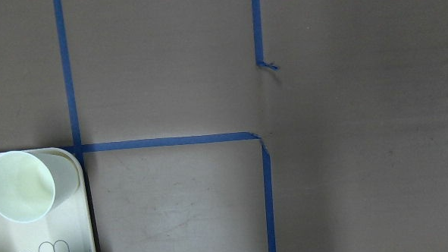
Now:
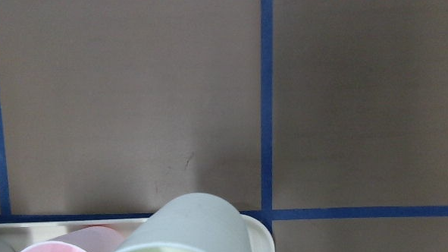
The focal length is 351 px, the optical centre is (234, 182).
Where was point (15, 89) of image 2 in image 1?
out of view
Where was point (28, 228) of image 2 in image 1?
out of view
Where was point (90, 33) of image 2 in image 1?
out of view
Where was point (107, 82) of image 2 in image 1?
out of view
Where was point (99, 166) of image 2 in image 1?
out of view
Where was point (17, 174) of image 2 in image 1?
out of view
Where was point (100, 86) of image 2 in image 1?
out of view
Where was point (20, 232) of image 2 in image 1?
out of view
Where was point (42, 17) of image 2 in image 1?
out of view
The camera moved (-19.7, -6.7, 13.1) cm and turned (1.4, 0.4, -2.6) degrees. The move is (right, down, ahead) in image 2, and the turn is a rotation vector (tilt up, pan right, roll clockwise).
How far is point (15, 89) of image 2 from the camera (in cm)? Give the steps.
Match in image 1: out of view, so can't triangulate
Estimated depth ≈ 30.7 cm
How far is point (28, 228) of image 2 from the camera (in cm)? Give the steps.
Match in image 1: out of view, so can't triangulate
Estimated depth ≈ 32.0 cm
